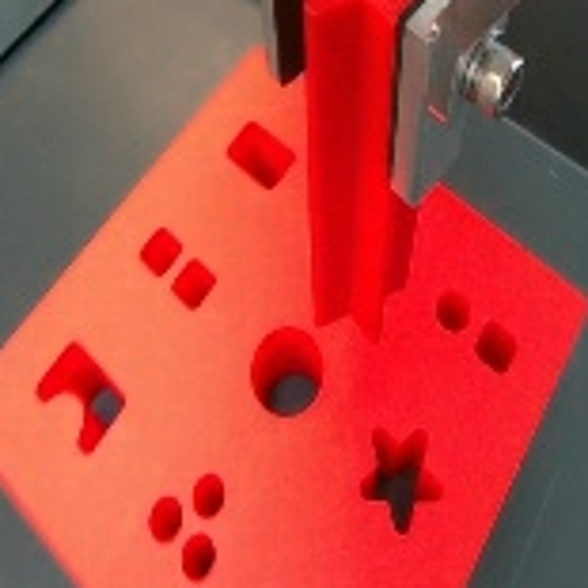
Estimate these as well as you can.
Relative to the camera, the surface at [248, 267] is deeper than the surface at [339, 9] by 20.3cm.
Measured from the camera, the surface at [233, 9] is 45.7cm away.
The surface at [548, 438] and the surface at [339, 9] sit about 27.1cm from each other.
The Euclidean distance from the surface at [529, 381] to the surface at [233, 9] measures 30.9cm.
